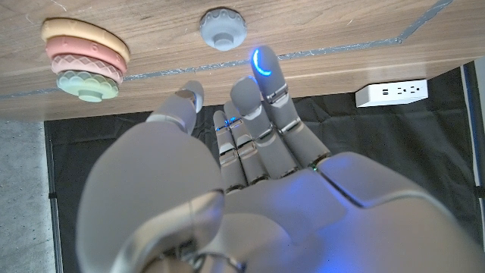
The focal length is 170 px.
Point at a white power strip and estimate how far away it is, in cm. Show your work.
Position in the image: (403, 92)
Edges: (390, 82), (392, 104)
Size in pixels = sqrt((392 - 390)**2 + (104 - 82)**2) = 22 px
True size ~ 5.6 cm
Distance = focal length * true size / size in pixels = 170 * 5.6 / 22 = 43.3 cm
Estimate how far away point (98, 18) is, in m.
0.202
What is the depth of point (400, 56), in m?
0.318
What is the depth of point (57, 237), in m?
0.787
